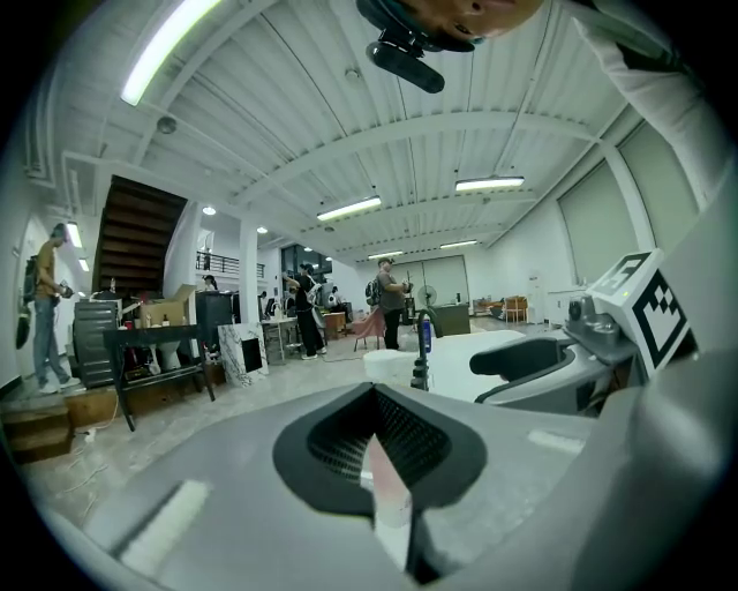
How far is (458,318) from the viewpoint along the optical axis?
7.303 ft

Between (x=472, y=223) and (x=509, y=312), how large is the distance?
251.0 cm

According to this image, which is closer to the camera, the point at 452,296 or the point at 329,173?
the point at 329,173

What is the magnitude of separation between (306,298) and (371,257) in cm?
238.4

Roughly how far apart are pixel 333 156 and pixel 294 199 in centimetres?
111.8

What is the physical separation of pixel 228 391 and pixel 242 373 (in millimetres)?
281

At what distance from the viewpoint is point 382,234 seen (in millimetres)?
4349

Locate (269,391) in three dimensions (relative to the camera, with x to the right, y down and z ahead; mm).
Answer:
(-1178, 1094, 1696)

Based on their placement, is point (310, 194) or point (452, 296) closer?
point (310, 194)

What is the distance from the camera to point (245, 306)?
2.34 meters

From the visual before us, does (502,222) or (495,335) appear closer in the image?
(495,335)

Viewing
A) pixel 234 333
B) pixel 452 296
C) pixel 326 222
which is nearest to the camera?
pixel 234 333

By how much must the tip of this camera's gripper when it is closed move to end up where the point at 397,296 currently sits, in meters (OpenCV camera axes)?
(0.385, -0.069, 2.515)

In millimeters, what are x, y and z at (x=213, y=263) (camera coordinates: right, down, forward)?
(-5661, -1201, 4950)

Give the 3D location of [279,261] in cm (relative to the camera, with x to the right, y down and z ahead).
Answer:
(-277.7, -108.1, 486.2)

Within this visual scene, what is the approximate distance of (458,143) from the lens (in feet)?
5.53

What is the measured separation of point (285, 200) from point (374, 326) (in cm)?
276.7

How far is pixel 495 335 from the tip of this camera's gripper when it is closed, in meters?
1.32

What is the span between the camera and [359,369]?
2414 millimetres

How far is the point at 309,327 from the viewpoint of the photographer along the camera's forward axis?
2.98m

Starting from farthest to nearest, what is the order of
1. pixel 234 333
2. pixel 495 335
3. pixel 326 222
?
pixel 326 222, pixel 234 333, pixel 495 335

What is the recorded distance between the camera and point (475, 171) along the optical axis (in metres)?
2.19

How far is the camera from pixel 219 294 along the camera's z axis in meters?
2.06

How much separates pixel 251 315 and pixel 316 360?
1.34 metres

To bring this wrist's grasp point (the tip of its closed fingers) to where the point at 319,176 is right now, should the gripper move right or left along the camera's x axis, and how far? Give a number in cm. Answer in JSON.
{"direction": "left", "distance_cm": 76.5}

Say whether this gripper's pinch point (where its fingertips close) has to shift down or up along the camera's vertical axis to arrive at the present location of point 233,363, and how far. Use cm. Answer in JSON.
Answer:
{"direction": "down", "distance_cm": 75.6}

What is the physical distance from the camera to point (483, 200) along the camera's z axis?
8.525 ft
